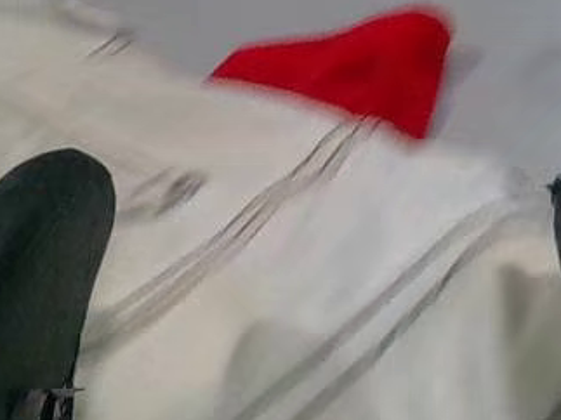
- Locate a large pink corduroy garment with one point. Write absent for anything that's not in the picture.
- absent
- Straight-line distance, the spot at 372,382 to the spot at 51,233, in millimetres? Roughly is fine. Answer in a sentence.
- Between the spot at 372,382 and the spot at 51,233, the distance is 53 mm.
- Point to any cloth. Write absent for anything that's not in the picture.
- 289,295
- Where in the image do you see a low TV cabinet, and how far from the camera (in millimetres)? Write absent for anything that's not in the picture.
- absent
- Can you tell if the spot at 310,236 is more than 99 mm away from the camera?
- Yep
